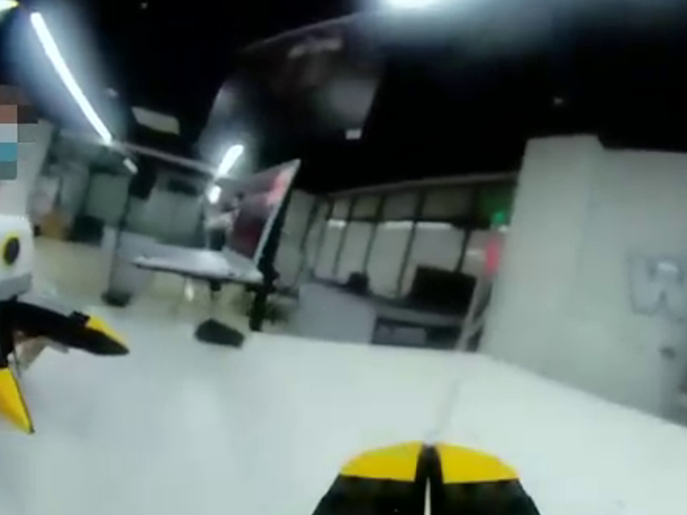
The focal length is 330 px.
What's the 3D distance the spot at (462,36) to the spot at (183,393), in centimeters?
Around 283.0cm.

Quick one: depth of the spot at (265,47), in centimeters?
Around 81.2cm.

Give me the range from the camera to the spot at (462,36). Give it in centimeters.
Around 210.9cm.

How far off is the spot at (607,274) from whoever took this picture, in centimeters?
Around 208.5cm.

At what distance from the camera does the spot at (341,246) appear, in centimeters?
Around 538.4cm.

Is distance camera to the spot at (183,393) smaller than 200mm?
No.

